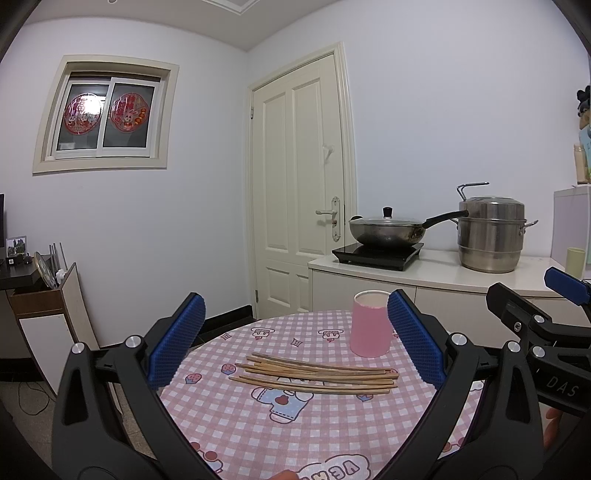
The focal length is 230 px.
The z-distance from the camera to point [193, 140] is 146.0 centimeters.
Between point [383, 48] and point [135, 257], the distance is 198.0 centimeters.
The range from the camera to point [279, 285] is 167.0 centimeters.
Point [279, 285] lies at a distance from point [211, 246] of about 58.5 centimeters.
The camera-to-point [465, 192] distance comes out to 81.9 centimeters.
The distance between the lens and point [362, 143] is 114.2 centimeters.
